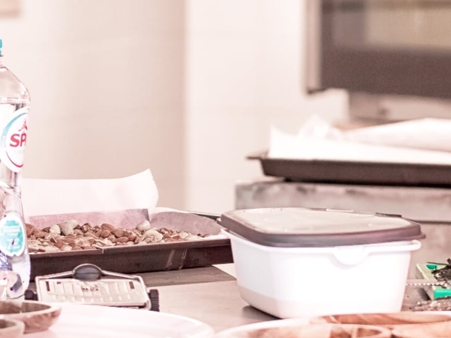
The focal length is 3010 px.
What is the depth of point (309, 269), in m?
3.209
